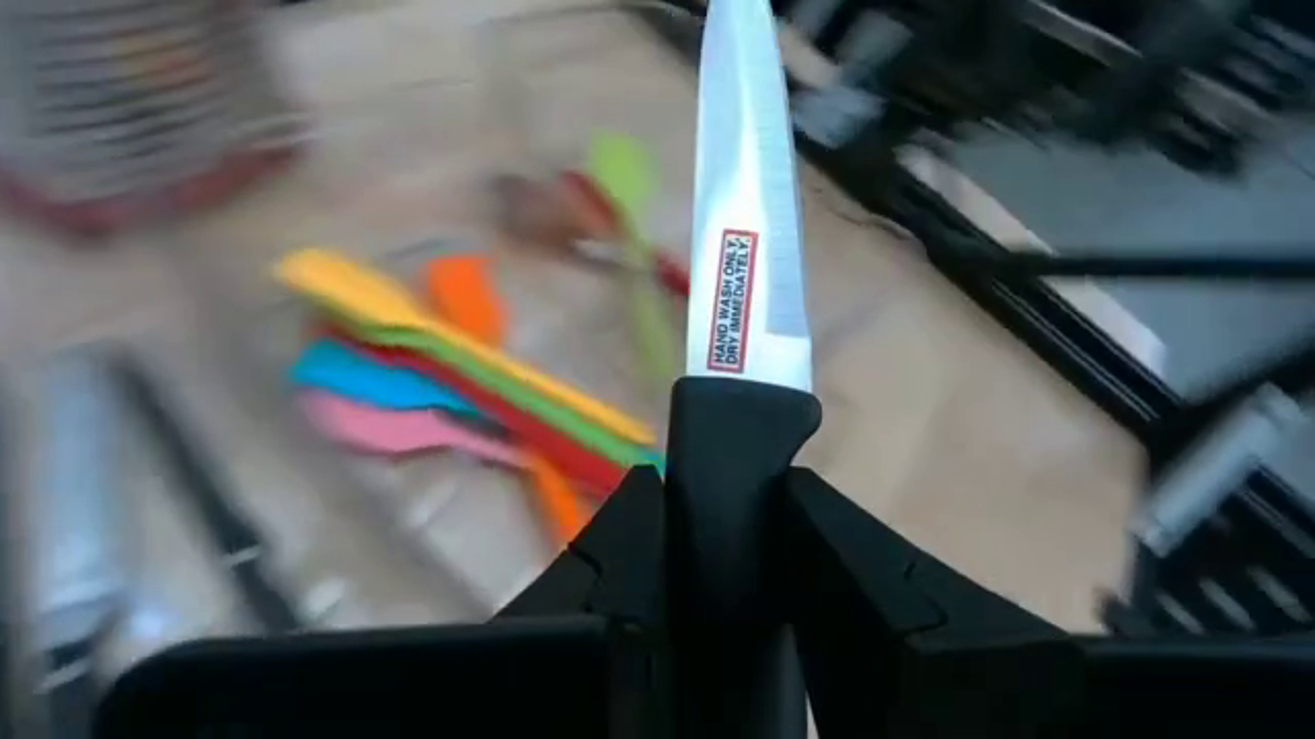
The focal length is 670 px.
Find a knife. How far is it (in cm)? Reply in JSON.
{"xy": [746, 411], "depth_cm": 9.3}
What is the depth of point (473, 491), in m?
0.330
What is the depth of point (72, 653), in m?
0.236
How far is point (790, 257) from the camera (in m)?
0.098
